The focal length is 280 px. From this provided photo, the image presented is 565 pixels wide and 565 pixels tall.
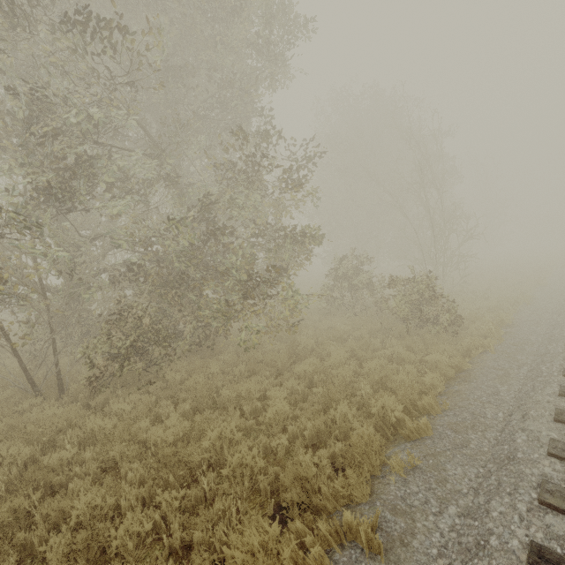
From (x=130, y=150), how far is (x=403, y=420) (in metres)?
9.11

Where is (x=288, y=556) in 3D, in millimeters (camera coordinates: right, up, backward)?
(55, -2638, -2719)

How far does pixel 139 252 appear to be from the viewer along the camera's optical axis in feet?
30.7

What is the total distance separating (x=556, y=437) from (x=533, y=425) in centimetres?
30

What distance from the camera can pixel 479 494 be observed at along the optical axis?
3475 mm

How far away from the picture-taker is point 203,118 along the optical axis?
410 inches

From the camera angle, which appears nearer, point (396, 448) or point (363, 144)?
point (396, 448)

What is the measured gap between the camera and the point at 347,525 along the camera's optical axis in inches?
123

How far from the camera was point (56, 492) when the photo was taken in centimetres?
469

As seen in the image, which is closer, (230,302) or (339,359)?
(339,359)

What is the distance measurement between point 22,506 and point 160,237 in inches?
247

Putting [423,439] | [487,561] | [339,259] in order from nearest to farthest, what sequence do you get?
[487,561]
[423,439]
[339,259]

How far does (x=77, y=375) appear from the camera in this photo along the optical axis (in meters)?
8.21

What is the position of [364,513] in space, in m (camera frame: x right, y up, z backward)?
(0.99, -2.81, -3.44)

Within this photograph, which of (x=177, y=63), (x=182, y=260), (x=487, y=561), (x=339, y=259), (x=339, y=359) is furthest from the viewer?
(x=339, y=259)

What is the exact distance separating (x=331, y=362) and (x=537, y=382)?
432cm

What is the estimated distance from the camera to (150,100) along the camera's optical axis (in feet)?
34.3

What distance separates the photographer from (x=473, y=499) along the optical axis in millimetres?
3436

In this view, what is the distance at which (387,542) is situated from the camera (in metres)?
3.02

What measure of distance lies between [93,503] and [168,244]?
582 centimetres

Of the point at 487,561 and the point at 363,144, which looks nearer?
the point at 487,561

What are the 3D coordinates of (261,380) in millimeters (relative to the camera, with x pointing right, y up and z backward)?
(-542, -2551, -7387)

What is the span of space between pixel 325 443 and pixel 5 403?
793 centimetres
